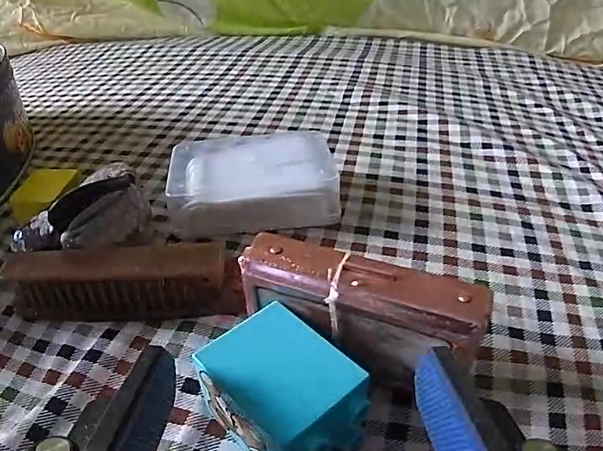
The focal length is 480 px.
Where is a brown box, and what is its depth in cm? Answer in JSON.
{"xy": [381, 311], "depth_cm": 12.7}
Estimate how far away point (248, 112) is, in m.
0.330
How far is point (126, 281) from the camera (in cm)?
16.5
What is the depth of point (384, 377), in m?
0.146
